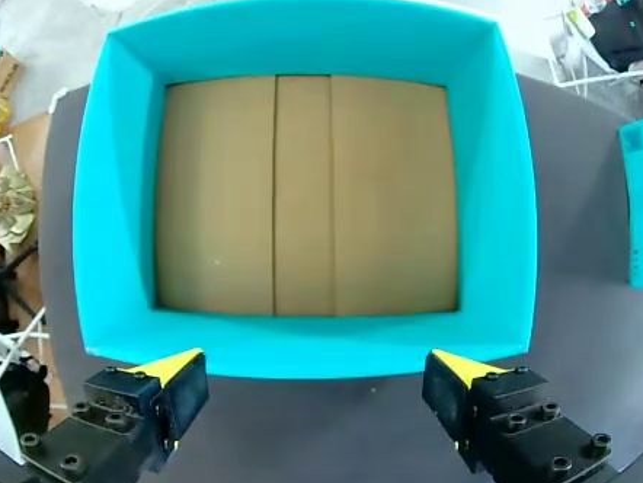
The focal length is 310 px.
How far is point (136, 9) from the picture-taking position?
99.8cm

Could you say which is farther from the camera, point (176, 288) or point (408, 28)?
point (176, 288)

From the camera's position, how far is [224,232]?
327 millimetres

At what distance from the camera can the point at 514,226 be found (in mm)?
225

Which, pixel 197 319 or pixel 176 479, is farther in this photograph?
pixel 176 479

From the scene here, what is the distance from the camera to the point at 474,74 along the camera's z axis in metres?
0.257

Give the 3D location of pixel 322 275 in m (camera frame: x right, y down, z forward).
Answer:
(0.001, 0.037, 0.330)

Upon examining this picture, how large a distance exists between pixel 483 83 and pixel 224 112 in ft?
0.933

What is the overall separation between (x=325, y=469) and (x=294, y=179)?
0.383 m

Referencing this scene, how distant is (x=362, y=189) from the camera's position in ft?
1.086

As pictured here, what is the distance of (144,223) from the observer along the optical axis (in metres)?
0.305

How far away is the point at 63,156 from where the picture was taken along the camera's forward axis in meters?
0.326

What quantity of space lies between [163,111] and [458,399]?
0.401 metres

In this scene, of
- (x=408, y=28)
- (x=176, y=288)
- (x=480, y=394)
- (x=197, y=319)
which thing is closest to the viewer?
(x=480, y=394)

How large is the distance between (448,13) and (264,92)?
0.726 feet

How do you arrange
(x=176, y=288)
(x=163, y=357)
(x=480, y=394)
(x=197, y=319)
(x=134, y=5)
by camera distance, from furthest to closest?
1. (x=134, y=5)
2. (x=176, y=288)
3. (x=197, y=319)
4. (x=163, y=357)
5. (x=480, y=394)

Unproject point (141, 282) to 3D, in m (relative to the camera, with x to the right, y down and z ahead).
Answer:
(-0.198, 0.046, 0.296)

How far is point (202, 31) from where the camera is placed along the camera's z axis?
22.6cm

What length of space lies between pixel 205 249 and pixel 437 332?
10.12 inches

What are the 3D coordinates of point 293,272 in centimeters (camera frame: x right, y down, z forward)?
(-3.0, 3.4, 32.9)

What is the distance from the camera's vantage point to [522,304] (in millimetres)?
208

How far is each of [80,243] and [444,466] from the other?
0.531 m
